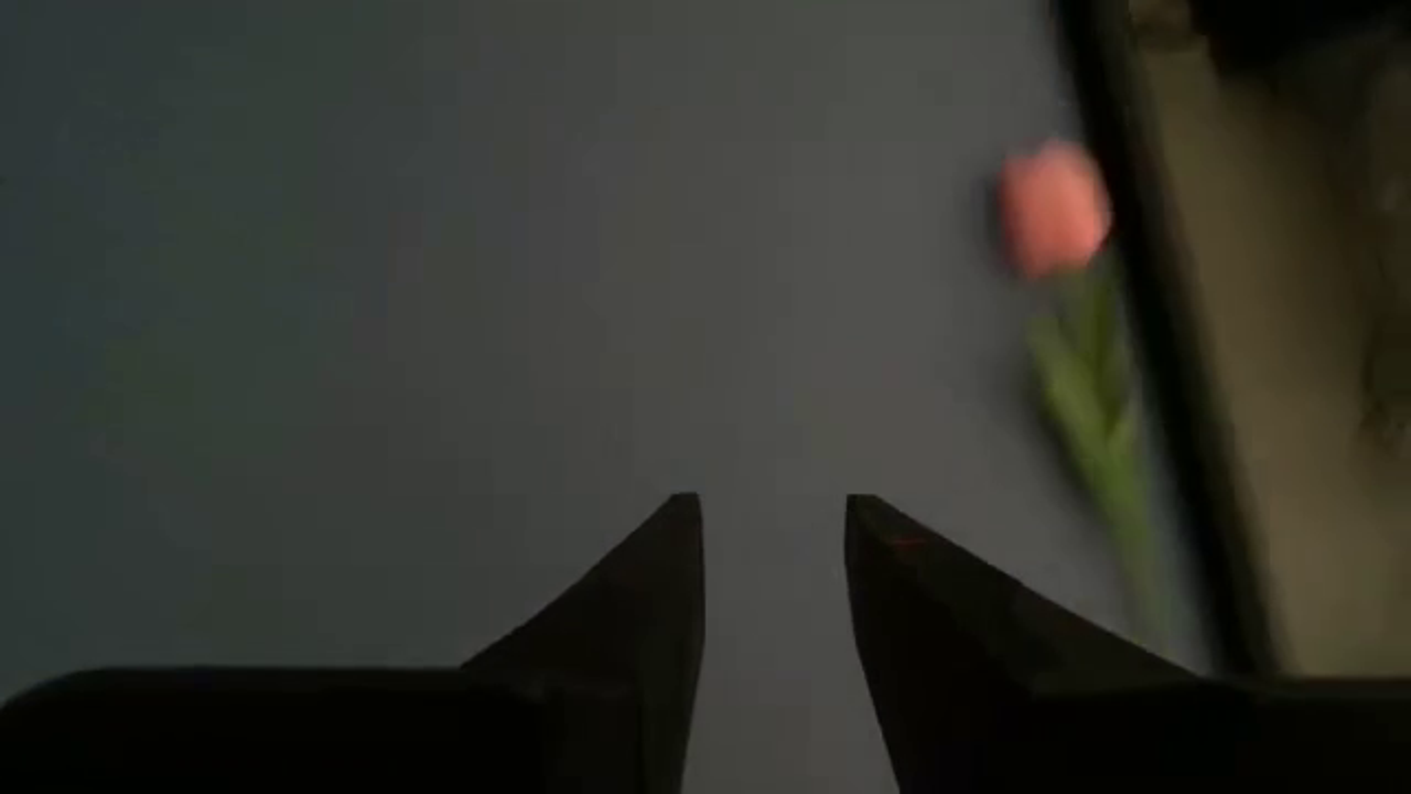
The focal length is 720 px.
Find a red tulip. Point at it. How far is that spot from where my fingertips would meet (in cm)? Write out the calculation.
Where the fingertips would meet: pixel (781, 523), depth ≈ 10.9 cm
Red tulip: pixel (1050, 184), depth ≈ 26.9 cm
Ahead = object depth - fingertip depth = 26.9 - 10.9 = 16.0 cm
Right of the fingertips ≈ 11.7 cm
Down from the fingertips ≈ -10.0 cm
Distance = √(ahead² + right² + down²) = √(16.0² + 11.7² + (-10.0)²) = 22.2 cm
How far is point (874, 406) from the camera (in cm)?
24.6
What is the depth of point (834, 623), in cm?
22.9
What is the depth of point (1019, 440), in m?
0.276
